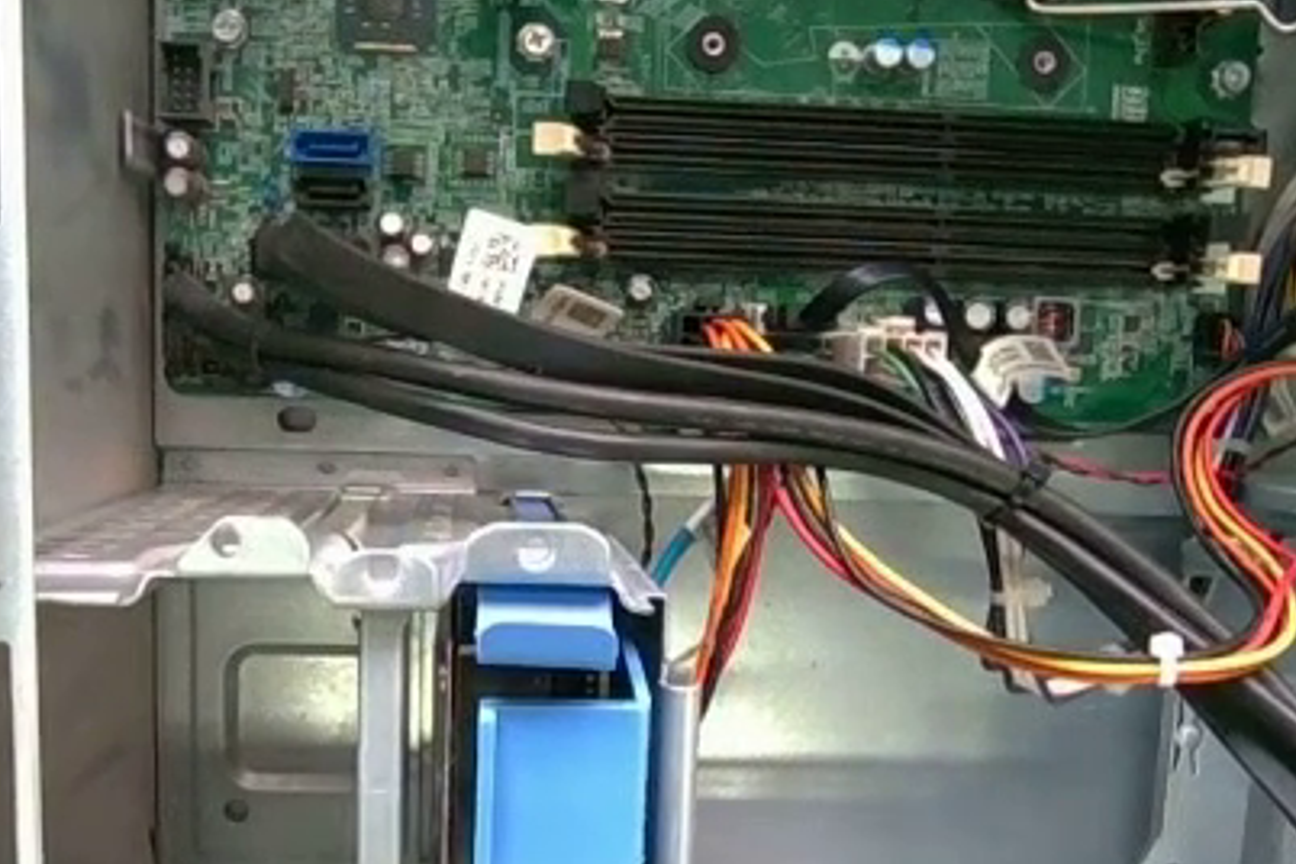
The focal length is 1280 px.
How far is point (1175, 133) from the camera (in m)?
0.281
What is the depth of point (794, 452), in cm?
22.9
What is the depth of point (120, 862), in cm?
26.6
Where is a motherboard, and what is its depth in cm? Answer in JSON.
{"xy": [688, 24], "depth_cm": 27.8}
